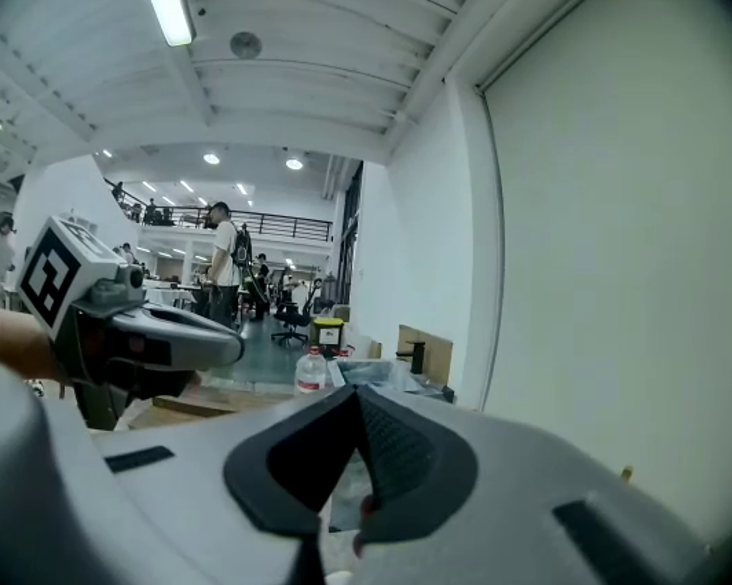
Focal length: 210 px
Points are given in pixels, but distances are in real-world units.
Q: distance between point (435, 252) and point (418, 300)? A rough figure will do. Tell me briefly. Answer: roughly 32 centimetres
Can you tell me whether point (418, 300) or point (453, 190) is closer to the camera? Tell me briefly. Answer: That's point (453, 190).
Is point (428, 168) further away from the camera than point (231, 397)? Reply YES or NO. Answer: NO
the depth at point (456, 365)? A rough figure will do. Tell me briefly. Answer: It's about 89 centimetres away.
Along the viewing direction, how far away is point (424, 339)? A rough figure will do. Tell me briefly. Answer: The camera is 117 centimetres from point (424, 339).
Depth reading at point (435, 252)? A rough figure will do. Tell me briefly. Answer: That's 116 centimetres.
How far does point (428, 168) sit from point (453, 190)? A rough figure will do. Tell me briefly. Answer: Estimated: 40 centimetres.
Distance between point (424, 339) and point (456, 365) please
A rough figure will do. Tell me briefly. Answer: 30 centimetres
